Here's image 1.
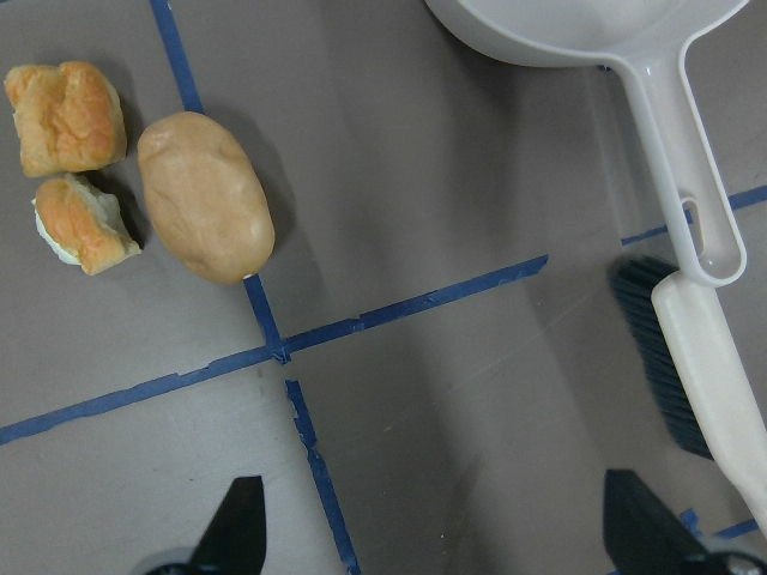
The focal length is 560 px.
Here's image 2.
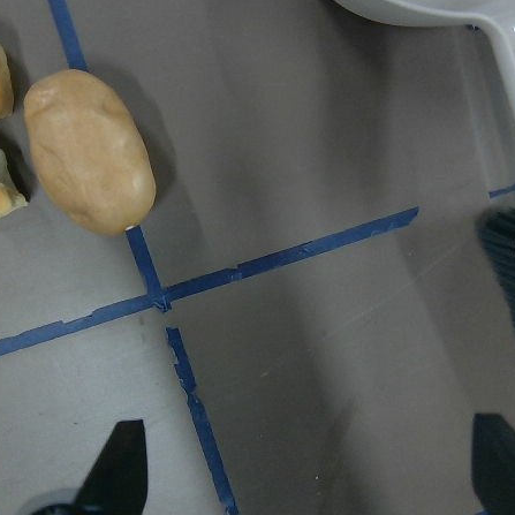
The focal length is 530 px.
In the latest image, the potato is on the left.
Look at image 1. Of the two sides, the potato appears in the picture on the left.
